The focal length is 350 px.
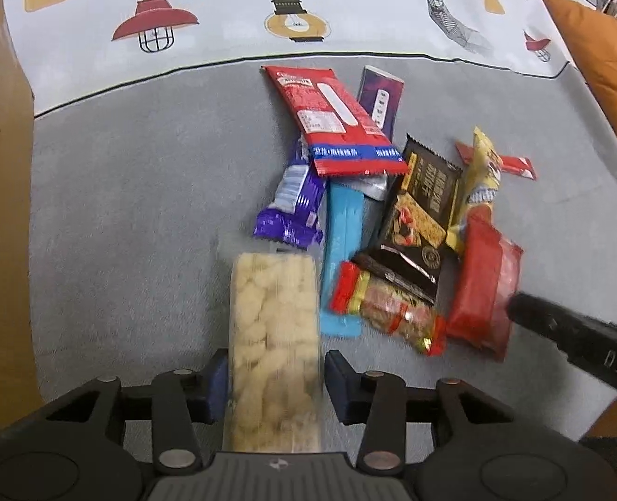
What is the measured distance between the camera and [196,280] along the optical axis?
17.7 centimetres

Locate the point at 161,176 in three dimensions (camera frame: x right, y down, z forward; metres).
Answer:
(-0.091, -0.047, 0.201)

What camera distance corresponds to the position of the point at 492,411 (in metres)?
0.075

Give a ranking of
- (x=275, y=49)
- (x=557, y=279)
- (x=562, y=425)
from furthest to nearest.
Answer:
(x=275, y=49), (x=557, y=279), (x=562, y=425)

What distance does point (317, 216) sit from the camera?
0.195m

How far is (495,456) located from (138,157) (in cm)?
23.6

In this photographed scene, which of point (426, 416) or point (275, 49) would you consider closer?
point (426, 416)

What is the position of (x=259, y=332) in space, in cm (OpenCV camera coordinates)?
(-2.0, 3.3, 13.7)

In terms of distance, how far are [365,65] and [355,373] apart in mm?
290

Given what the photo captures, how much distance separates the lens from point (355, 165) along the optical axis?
0.666 ft

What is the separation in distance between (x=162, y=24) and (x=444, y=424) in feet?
1.141

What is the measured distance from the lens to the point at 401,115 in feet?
0.900

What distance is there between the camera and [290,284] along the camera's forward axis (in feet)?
0.489

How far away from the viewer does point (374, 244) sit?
19.3 cm

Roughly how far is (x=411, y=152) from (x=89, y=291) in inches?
8.76

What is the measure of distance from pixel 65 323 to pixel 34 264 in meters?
0.046

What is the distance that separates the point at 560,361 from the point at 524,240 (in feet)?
0.328

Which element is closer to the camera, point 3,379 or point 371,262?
point 3,379

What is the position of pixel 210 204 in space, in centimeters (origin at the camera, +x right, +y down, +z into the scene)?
(-5.8, -2.7, 19.8)

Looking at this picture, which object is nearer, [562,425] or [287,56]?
[562,425]

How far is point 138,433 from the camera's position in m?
0.133

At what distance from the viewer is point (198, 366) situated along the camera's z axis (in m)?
0.157

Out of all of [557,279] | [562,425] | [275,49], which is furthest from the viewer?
[275,49]
